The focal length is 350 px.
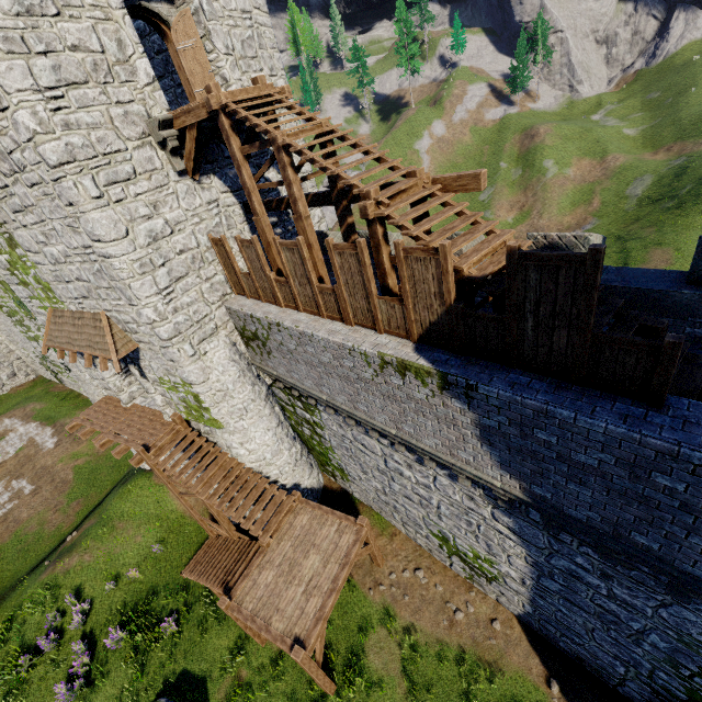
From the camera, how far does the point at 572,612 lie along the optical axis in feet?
29.2

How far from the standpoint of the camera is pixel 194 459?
1341cm

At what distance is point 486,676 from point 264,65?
858 inches

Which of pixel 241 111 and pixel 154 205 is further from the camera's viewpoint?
pixel 154 205

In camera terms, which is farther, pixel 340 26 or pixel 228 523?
pixel 340 26

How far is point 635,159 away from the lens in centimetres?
4728

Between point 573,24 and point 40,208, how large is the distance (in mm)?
86654

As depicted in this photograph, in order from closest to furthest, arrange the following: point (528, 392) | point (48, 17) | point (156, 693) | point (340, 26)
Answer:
point (528, 392) < point (48, 17) < point (156, 693) < point (340, 26)

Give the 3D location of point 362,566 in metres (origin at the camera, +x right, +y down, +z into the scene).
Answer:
(0.45, 8.34, 13.59)

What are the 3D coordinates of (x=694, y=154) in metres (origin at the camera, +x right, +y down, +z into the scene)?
(42.00, -24.05, 42.88)

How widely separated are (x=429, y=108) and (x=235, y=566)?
249 feet

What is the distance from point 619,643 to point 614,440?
7116mm

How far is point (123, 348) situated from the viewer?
38.5 feet

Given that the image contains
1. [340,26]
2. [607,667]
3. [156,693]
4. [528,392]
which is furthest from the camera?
[340,26]

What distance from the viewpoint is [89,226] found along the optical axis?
905 cm

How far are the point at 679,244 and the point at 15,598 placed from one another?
55968 mm

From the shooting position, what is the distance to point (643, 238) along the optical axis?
38.0 meters

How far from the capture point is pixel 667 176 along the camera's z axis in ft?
139

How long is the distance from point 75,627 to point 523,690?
54.4 feet

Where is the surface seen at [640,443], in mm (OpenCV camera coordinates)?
(3783, 1213, 4594)

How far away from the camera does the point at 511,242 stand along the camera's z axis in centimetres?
499

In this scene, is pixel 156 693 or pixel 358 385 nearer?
pixel 358 385

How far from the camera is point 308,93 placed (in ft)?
222
